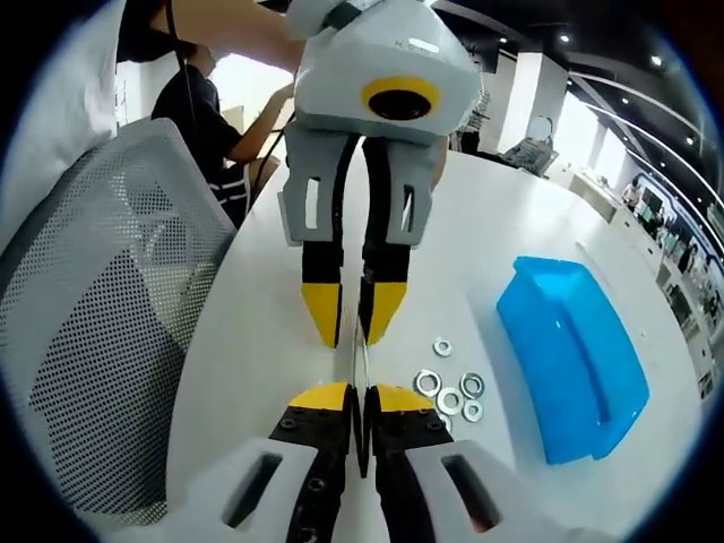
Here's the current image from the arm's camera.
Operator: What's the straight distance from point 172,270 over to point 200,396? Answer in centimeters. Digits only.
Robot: 11.6
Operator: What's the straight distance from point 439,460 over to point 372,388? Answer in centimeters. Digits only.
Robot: 6.5
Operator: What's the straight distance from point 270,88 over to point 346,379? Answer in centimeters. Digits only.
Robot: 437.9
